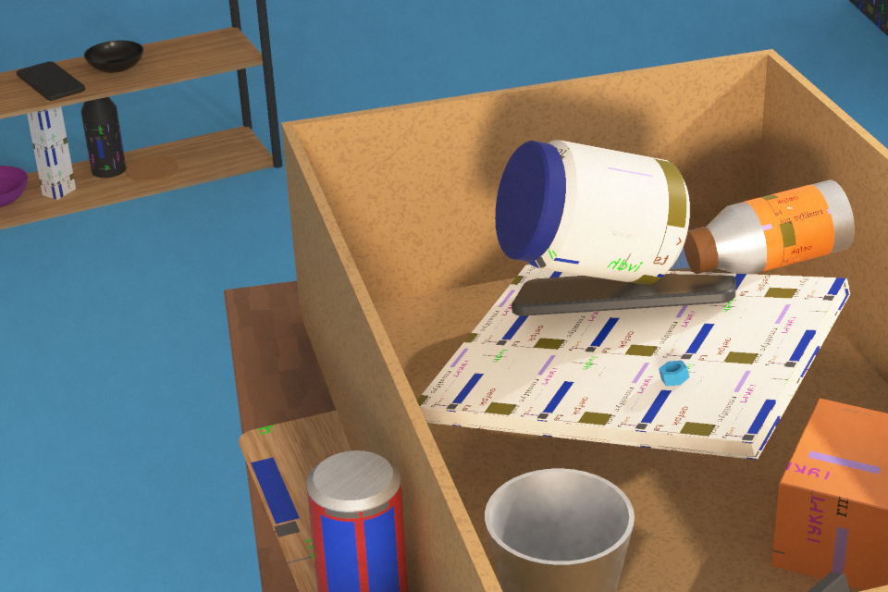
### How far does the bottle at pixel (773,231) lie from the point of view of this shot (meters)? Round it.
approx. 1.07 meters

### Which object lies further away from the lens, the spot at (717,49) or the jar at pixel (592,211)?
the spot at (717,49)

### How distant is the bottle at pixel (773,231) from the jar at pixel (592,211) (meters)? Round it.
approx. 0.13 meters

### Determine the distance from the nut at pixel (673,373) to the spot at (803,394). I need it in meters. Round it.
approx. 0.21 meters

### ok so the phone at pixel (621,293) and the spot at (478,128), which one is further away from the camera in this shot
the spot at (478,128)

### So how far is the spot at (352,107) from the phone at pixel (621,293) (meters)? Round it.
approx. 2.09 meters

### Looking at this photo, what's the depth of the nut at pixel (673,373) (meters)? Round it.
approx. 1.00 meters

